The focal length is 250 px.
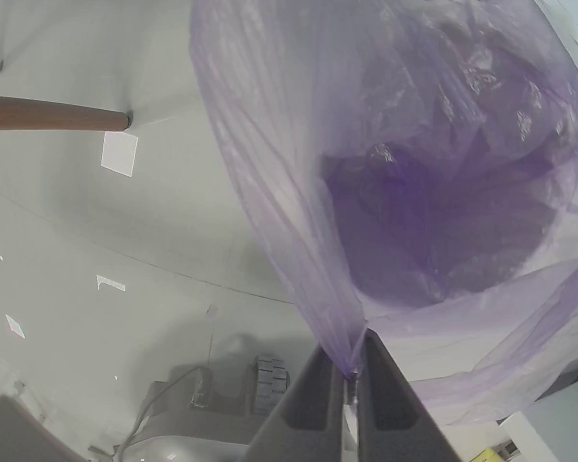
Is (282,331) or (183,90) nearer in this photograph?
(183,90)

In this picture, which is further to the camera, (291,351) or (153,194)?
(291,351)

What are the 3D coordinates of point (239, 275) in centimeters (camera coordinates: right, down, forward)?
(-8.2, 7.5, 42.7)

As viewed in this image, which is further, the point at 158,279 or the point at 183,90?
the point at 158,279

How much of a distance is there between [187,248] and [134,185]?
0.418ft

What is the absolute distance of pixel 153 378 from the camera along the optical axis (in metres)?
0.546

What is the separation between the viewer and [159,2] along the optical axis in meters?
0.259

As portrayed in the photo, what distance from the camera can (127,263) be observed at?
0.419 m

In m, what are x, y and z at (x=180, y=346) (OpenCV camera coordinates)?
(-0.229, 0.237, 0.497)

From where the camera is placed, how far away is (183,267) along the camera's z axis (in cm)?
42.1

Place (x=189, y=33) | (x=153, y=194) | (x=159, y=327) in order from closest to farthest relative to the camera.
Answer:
(x=189, y=33)
(x=153, y=194)
(x=159, y=327)

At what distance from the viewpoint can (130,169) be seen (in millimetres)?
358

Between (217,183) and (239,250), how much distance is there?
110 mm

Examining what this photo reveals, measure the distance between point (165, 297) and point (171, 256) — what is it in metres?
0.089

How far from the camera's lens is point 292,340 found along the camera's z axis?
48.9 centimetres

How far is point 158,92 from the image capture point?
315mm

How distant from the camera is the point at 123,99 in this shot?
1.041 feet

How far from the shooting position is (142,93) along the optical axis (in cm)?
31.5

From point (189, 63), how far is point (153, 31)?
0.078 meters

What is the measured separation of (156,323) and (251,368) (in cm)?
20.5

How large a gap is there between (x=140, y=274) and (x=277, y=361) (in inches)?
12.05

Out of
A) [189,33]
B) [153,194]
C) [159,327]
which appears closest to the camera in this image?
[189,33]

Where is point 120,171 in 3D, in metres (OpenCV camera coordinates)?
(-0.266, -0.083, 0.359)
